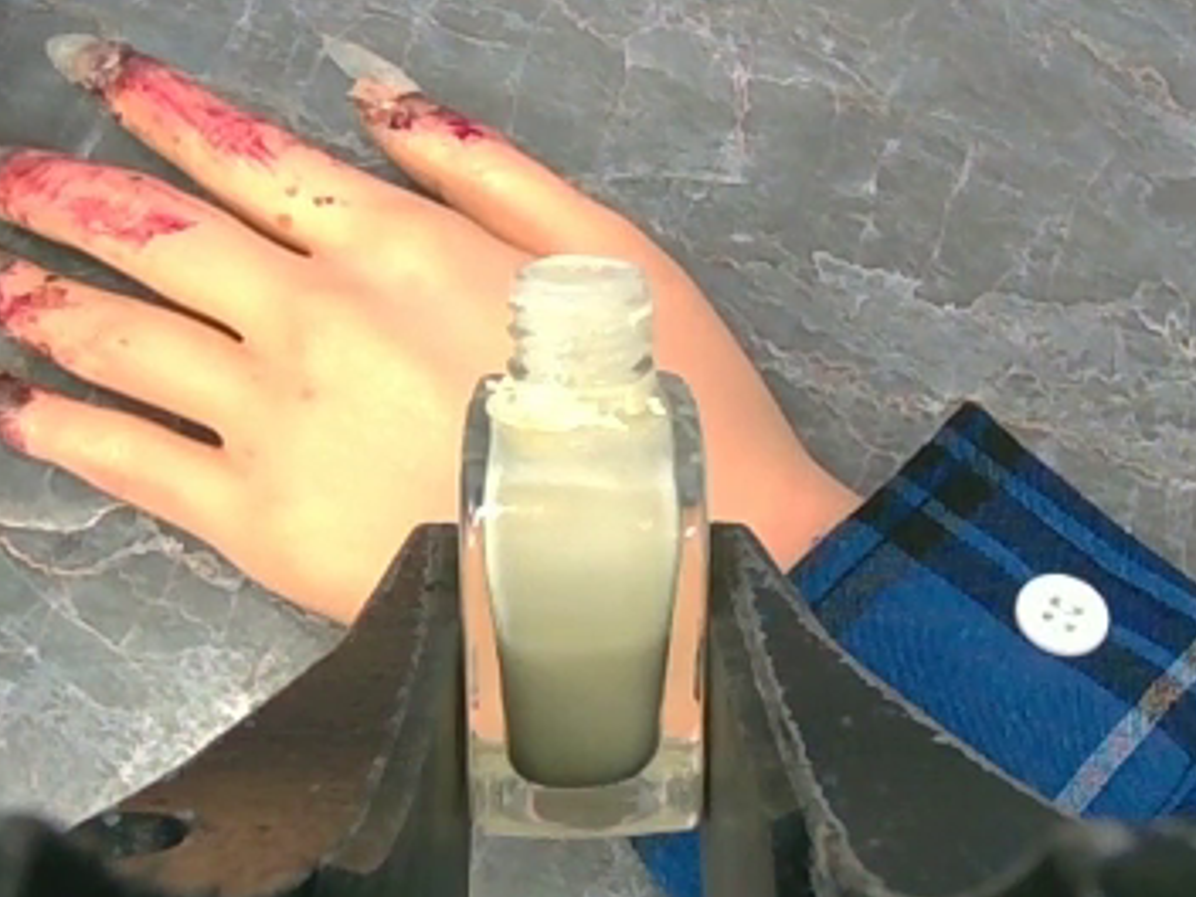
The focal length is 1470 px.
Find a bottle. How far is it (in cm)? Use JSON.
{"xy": [582, 460], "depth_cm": 12.3}
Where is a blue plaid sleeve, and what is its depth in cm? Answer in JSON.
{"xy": [1173, 725], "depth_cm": 19.0}
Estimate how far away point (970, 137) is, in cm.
28.8
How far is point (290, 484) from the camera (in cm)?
22.5
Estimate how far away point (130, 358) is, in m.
0.241
